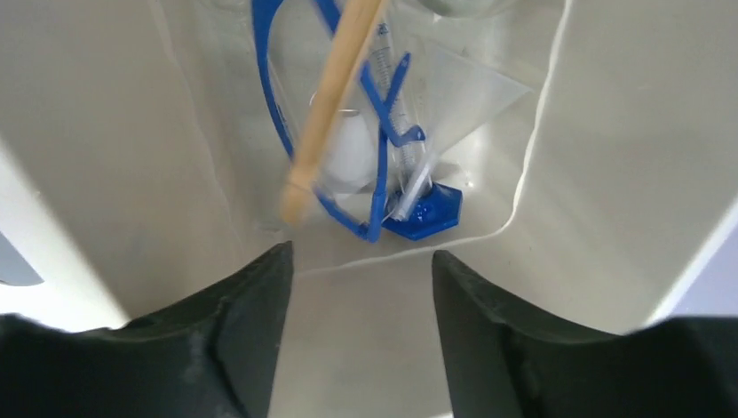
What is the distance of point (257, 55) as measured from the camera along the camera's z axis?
0.183m

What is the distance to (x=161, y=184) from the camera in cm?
11.9

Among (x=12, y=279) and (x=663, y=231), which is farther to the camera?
(x=12, y=279)

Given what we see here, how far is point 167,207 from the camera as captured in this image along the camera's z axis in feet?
0.397

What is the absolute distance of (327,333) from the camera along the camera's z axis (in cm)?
22.1

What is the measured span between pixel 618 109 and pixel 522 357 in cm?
15.4

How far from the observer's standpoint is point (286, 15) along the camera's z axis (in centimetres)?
18.8

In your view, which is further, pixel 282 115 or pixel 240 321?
pixel 282 115

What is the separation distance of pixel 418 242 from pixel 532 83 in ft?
0.392

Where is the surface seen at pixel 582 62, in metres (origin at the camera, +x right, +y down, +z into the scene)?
(0.102, -0.070, 0.183)

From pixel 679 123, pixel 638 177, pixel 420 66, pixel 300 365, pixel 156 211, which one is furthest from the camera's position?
pixel 420 66

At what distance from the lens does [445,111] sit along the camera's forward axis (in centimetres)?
24.7

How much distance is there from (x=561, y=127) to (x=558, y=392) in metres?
0.180

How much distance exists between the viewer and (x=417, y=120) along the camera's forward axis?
24.4 cm

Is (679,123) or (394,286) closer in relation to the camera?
(679,123)

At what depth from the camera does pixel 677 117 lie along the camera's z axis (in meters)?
0.145

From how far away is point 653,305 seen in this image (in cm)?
17.2

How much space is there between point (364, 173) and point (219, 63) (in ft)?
0.342

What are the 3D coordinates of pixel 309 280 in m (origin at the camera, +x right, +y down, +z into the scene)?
(-0.039, 0.046, 0.248)

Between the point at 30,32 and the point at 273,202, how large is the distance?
17.7 centimetres

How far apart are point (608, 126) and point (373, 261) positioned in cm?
15.4

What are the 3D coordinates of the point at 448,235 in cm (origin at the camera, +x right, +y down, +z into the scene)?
(5.6, 1.8, 26.9)

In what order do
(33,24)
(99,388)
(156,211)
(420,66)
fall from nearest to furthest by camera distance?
(99,388)
(33,24)
(156,211)
(420,66)
